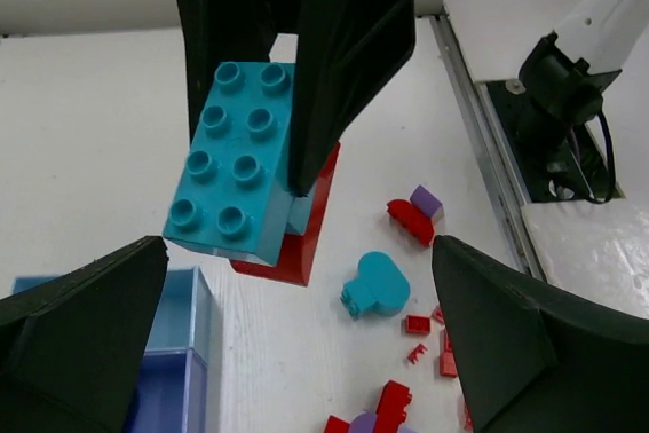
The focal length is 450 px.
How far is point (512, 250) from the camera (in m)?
0.503
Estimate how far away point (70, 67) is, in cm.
64.6
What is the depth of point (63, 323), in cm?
9.1
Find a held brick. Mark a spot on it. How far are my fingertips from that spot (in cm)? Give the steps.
Where the fingertips would meet: at (294, 245), depth: about 14.9 cm
Held brick: at (230, 160), depth: about 13.6 cm
Ahead = object depth - fingertip depth = 13.6 - 14.9 = -1.3 cm
Right of the fingertips: about -1.9 cm
Down from the fingertips: about -2.7 cm
Distance = sqrt(ahead^2 + right^2 + down^2) = sqrt((-1.3)^2 + (-1.9)^2 + (-2.7)^2) = 3.5 cm
